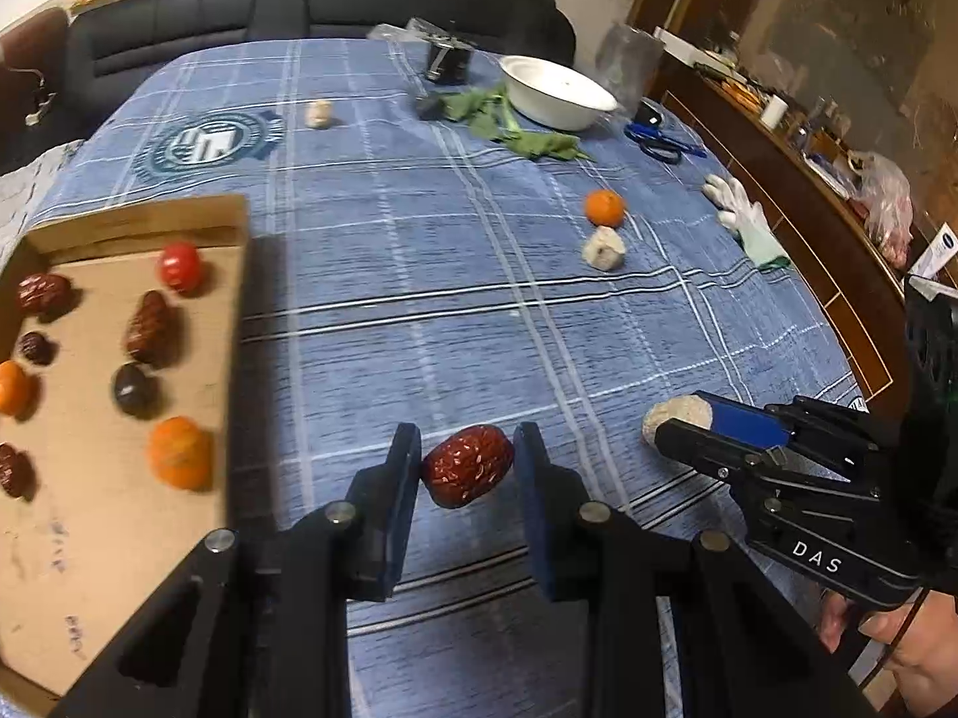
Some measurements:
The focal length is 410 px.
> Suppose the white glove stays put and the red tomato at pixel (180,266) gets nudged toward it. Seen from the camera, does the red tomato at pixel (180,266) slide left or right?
right
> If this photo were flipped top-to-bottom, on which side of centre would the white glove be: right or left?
right
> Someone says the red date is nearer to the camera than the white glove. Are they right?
yes
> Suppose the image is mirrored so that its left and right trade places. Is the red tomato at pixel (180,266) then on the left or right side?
right
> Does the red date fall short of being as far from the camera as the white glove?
yes
